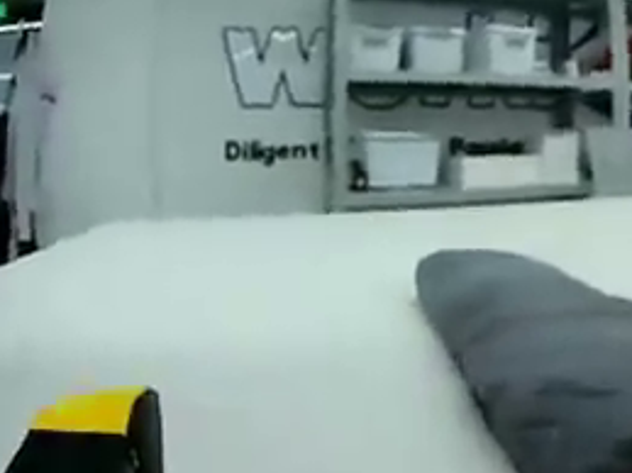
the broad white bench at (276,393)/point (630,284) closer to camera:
broad white bench at (276,393)
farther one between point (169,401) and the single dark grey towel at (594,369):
point (169,401)
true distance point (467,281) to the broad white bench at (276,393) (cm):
17.6
